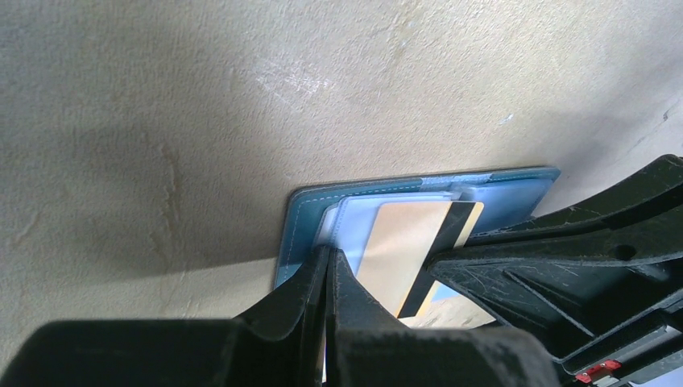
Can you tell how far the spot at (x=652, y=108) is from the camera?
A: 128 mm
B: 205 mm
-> B
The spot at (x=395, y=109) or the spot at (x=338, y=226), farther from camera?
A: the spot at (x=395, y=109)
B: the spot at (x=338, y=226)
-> B
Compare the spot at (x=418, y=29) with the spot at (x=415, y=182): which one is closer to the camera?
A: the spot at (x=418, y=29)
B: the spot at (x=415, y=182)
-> A
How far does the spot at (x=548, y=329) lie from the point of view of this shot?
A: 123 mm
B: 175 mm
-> B
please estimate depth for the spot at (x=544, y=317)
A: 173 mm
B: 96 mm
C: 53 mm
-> A
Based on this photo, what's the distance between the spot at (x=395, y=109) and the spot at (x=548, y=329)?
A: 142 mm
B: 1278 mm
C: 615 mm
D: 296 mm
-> A
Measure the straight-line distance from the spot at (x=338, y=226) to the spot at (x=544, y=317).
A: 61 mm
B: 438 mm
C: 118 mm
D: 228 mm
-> C
